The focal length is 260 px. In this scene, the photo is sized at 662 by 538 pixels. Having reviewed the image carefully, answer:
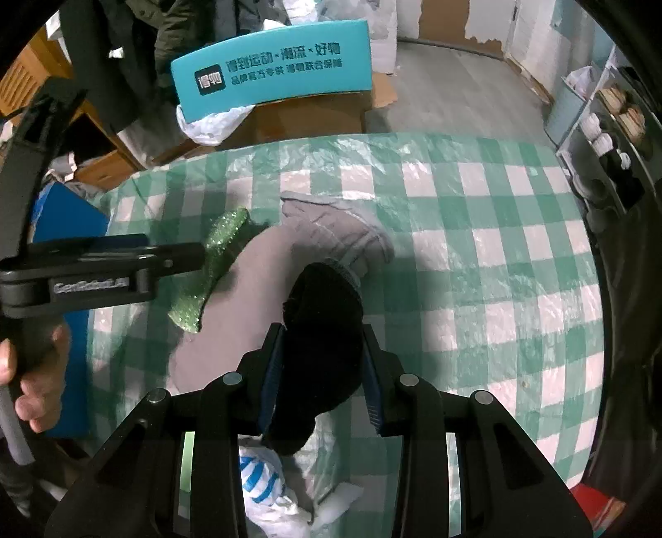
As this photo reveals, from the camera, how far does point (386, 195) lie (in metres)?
0.22

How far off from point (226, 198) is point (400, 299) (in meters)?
0.20

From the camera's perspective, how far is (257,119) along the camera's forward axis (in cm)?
41.1

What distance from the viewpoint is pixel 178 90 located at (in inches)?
12.74

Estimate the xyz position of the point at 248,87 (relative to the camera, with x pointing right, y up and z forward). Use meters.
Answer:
(-0.122, 0.304, 0.340)

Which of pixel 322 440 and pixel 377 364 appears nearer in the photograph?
pixel 377 364

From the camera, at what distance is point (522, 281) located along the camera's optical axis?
7.02 inches

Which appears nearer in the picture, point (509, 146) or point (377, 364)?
point (377, 364)

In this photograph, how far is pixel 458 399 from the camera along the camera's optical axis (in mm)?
68

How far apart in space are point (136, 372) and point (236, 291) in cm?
16.9

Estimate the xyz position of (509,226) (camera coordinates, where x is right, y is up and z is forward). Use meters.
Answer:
(0.181, 0.039, 0.193)

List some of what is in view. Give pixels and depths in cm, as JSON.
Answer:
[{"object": "black sock", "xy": [321, 344], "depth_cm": 10.8}, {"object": "crumpled white-and-blue plastic bag", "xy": [265, 480], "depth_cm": 12.2}]

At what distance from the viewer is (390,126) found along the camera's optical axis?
2.369ft

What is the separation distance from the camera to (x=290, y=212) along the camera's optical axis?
174 mm

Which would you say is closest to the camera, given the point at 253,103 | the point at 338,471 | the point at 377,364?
the point at 377,364

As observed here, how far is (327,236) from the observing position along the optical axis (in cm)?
16.4

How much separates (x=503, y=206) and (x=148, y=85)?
65.5 cm

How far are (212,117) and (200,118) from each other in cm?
2.6
